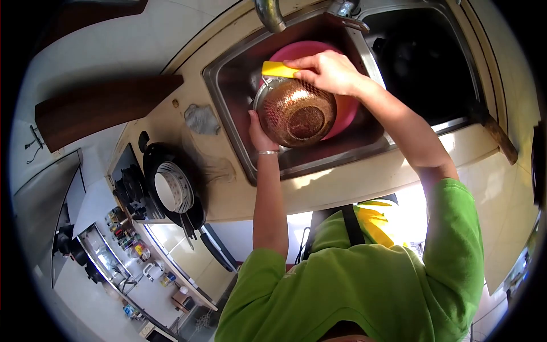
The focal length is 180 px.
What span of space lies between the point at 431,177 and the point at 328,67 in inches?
9.04

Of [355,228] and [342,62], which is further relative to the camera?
[355,228]

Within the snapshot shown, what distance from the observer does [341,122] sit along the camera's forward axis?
1.477 feet

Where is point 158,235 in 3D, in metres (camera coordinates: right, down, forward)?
(-2.012, 1.178, 2.268)

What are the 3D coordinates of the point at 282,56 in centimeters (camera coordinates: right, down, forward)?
(1.3, -30.4, 42.2)

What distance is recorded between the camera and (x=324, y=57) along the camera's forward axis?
0.23m

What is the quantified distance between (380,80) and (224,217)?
1.968ft

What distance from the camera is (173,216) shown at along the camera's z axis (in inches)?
29.41

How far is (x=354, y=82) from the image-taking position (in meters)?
0.22

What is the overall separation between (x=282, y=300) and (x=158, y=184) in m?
0.47

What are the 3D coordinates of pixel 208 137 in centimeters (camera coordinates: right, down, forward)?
(-19.3, -7.8, 46.2)

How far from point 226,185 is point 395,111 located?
457 millimetres

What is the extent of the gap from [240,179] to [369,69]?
1.415ft

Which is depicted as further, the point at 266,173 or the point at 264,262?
the point at 266,173

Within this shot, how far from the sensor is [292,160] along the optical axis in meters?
0.61

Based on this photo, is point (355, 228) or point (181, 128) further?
point (181, 128)

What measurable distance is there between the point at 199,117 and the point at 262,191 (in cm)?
25.9

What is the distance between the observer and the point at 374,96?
8.46 inches

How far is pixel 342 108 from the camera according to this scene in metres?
0.43

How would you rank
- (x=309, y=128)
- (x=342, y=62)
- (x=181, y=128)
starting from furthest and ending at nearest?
(x=181, y=128) → (x=309, y=128) → (x=342, y=62)

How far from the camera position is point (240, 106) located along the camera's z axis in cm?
53.5

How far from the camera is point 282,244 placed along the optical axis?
13.40 inches

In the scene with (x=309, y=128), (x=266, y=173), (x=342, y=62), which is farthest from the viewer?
(x=266, y=173)
